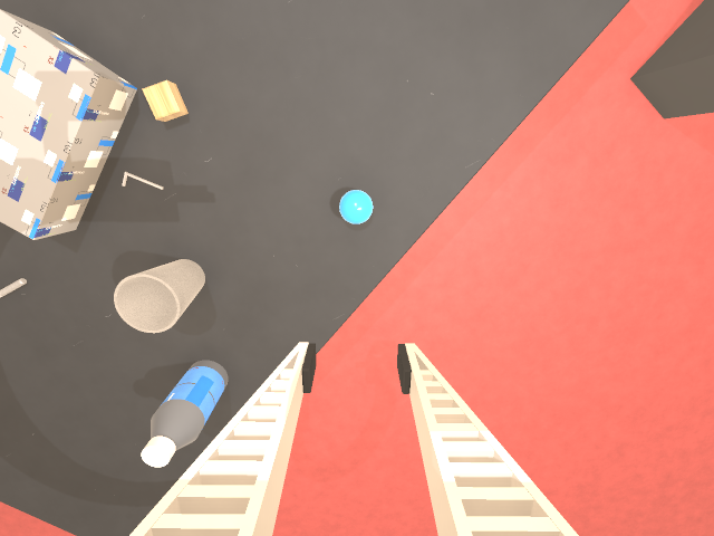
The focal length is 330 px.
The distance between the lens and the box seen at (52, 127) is 32 centimeters.
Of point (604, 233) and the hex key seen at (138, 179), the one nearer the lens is the hex key seen at (138, 179).
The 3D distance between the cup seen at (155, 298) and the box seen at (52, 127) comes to 20 centimeters.
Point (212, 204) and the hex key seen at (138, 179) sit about 9 centimeters from each other.
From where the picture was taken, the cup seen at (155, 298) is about 40 centimeters away.
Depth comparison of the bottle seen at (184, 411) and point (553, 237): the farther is point (553, 237).
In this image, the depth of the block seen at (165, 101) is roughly 35 centimeters.
